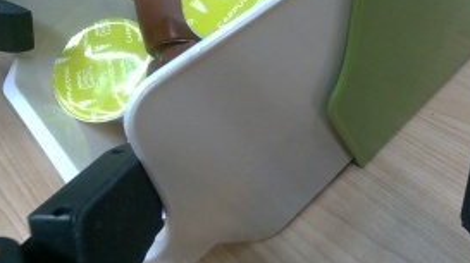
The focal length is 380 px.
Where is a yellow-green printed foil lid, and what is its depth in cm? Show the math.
Pixel: (102, 62)
Edge pixels: (73, 114), (128, 21)
Span in the image = √((128 − 73)² + (114 − 21)²) = 108 px
True span ≈ 5.0 cm
Depth = focal length × true span ÷ span in the image = 380 × 5.0 ÷ 108 = 17.6 cm
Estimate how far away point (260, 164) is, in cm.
11.5
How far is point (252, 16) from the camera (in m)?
0.079
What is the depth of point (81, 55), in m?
0.174
